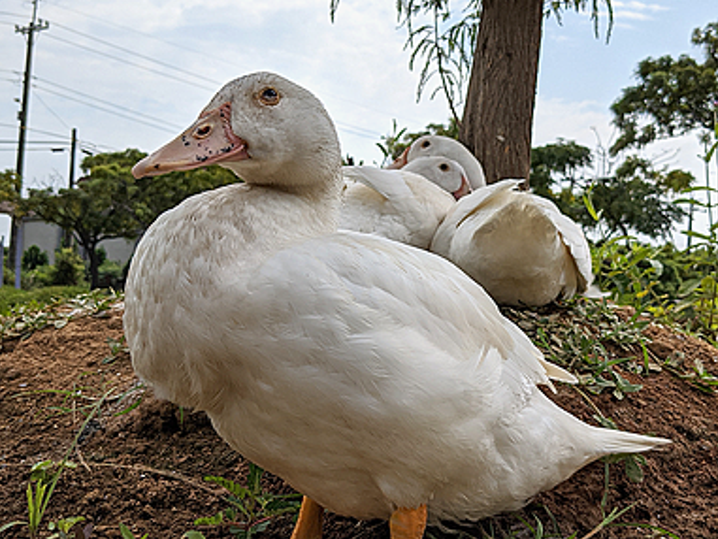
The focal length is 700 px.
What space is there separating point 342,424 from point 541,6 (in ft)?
10.2

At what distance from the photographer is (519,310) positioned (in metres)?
2.68

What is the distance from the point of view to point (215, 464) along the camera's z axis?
6.95 feet

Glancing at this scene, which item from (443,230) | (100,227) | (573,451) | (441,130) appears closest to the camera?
(573,451)

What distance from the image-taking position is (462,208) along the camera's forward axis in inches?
101

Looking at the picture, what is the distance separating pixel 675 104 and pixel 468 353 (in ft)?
71.0

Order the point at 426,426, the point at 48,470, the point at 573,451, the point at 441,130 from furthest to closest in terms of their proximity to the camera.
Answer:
the point at 441,130
the point at 48,470
the point at 573,451
the point at 426,426

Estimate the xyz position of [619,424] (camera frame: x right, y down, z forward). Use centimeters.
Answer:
(81, 48, 210)

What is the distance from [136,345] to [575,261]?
160 cm

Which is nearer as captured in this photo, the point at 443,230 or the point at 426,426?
the point at 426,426

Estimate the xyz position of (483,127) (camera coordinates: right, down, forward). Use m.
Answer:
(0.67, -0.76, 3.68)

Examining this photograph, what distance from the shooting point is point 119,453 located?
87.4 inches

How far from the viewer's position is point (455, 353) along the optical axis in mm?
1454

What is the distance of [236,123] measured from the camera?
1.47 m

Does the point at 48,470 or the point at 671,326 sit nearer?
the point at 48,470

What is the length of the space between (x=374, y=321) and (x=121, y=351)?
5.69ft

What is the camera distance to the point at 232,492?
1876mm

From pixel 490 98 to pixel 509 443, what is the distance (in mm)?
2537

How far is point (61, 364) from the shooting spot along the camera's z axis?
284 centimetres

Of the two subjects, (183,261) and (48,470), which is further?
(48,470)

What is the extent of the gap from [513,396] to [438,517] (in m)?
0.33

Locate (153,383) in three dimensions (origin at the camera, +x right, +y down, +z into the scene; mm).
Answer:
(-413, 232, 1476)

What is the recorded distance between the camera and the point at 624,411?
217 cm
